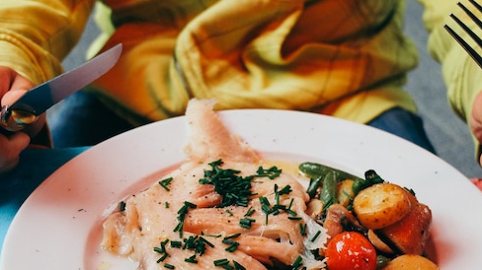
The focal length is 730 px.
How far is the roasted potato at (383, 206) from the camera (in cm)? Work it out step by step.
Edge pixels: (353, 199), (414, 199)
Physical size ≈ 3.8 cm
Size in pixels = 414 − 353 = 61 px
Distance = focal length × physical size ÷ size in pixels = 730 × 3.8 ÷ 61 = 45.5 cm
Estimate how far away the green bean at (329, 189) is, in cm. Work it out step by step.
Edge pixels: (329, 171), (328, 207)
Physical size ≈ 2.6 cm
Size in pixels = √((329 − 328)² + (207 − 171)²) = 36 px
Distance = focal length × physical size ÷ size in pixels = 730 × 2.6 ÷ 36 = 52.7 cm
